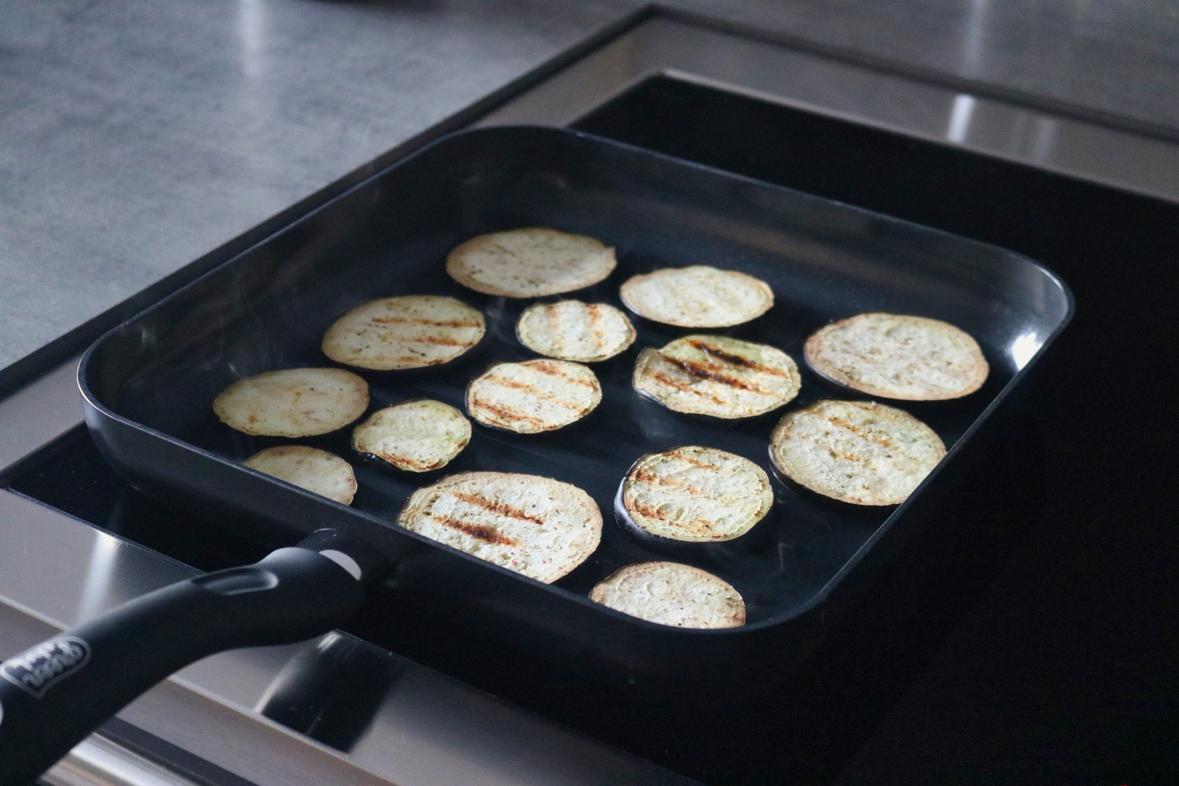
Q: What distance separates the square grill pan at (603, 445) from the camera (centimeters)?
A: The camera is 60.4 cm from the square grill pan at (603, 445).
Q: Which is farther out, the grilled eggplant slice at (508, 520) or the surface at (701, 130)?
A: The surface at (701, 130), by depth.
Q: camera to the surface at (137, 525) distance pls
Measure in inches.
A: The camera is 21.7 in from the surface at (137, 525).
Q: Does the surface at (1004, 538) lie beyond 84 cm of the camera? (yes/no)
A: no
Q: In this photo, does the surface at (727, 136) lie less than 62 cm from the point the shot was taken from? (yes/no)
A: no
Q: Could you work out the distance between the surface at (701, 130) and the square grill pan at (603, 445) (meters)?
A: Looks like 0.246 m.
